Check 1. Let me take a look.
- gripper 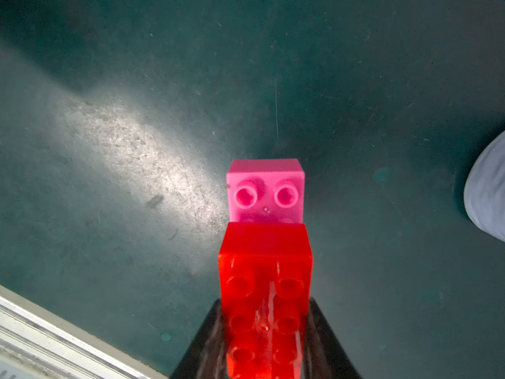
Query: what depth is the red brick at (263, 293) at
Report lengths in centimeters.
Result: 7.9 centimetres
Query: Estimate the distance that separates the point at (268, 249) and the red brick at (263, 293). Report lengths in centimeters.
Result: 1.5 centimetres
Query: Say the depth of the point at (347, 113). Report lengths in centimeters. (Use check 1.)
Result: 17.6 centimetres
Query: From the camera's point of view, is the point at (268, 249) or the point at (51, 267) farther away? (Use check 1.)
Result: the point at (51, 267)
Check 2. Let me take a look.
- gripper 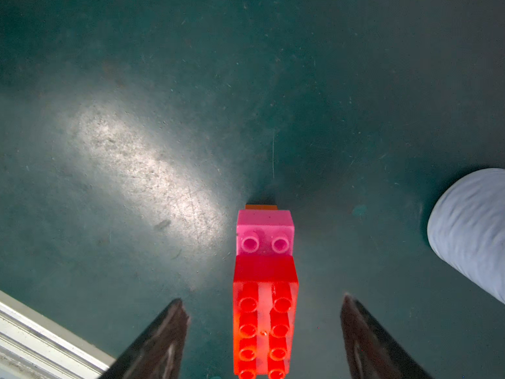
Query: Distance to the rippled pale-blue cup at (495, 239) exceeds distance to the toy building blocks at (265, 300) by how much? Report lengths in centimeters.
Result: 6.1 centimetres
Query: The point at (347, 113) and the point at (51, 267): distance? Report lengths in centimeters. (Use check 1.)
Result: 31.8 centimetres
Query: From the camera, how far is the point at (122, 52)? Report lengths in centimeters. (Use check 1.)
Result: 16.4 centimetres
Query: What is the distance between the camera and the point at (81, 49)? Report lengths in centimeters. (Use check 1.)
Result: 16.4 centimetres
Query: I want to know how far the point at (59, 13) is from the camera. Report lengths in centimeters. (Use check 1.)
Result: 15.6 centimetres
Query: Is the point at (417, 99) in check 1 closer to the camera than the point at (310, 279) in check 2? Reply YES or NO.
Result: YES
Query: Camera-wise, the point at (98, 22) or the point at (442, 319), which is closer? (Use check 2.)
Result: the point at (98, 22)
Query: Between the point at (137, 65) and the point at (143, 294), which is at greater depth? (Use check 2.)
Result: the point at (143, 294)
